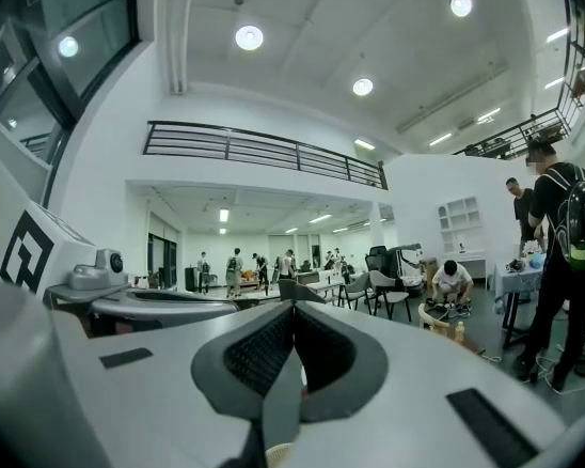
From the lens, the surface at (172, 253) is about eighteen feet away.
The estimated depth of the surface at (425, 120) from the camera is fifteen feet.
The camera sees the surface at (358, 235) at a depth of twenty-two feet.
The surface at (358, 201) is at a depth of thirteen feet.
